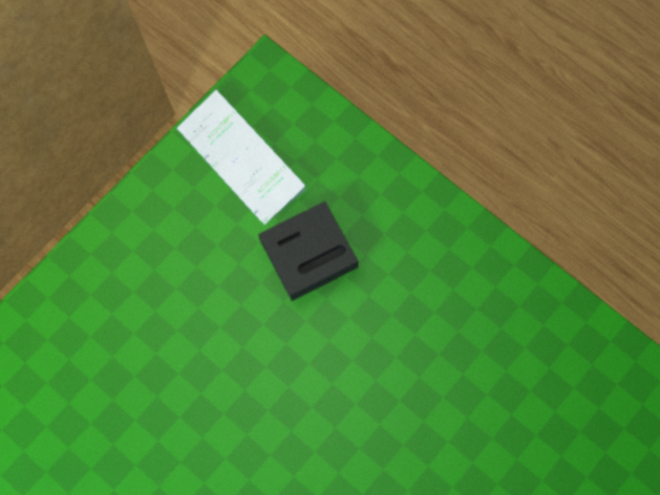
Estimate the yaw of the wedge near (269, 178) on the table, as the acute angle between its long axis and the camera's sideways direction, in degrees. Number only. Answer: 49
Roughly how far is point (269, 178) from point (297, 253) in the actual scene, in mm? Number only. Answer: 93
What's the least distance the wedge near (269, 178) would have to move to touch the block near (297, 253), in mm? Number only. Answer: 14
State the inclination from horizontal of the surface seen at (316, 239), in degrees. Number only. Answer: 0
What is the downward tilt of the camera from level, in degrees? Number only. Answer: 73
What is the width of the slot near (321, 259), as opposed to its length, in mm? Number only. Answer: 11
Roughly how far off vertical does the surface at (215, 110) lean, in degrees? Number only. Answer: 76
